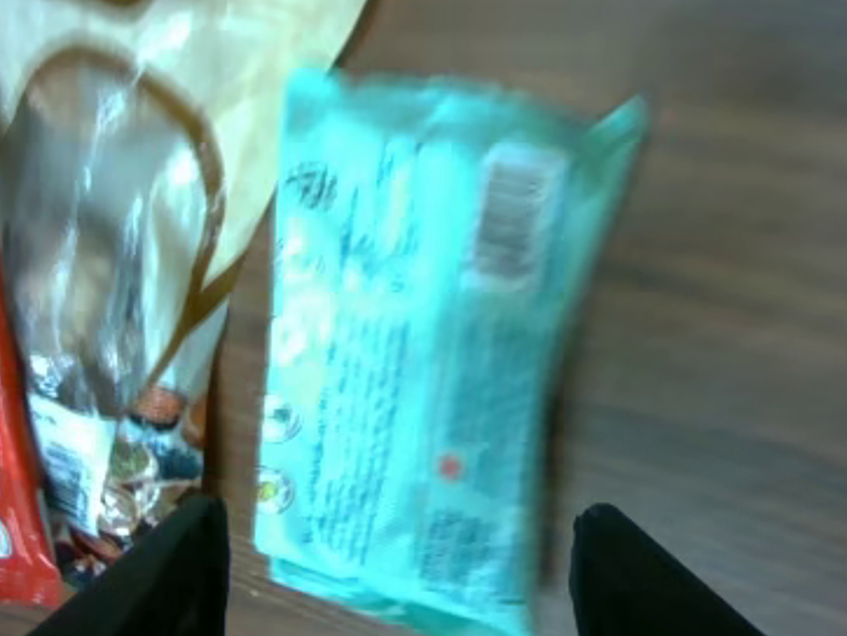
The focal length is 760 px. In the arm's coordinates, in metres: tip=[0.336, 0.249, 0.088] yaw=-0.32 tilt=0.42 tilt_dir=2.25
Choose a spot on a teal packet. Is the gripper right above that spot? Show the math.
Teal packet: at (448, 183)
Where the gripper would land: (527, 365)
Error right in the image ≈ -0.020 m
Error up in the image ≈ 0.037 m
Image right, in the arm's axes = (cos(yaw), sin(yaw)) = (cos(-0.32), sin(-0.32)) = (0.949, -0.315)
Image up, in the arm's axes = (-sin(yaw), cos(yaw)) = (0.315, 0.949)
Move = error right · image right + error up · image up = -0.020 · (0.949, -0.315) + 0.037 · (0.315, 0.949) = (-0.007, 0.041) m
Goal = tip + move = (0.336, 0.249) + (-0.007, 0.041) = (0.329, 0.290) m
Length of the move = √((-0.007)² + 0.041²) = 0.042 m
Lined up (within 0.02 m)? 0.042 ≥ 0.02, so no
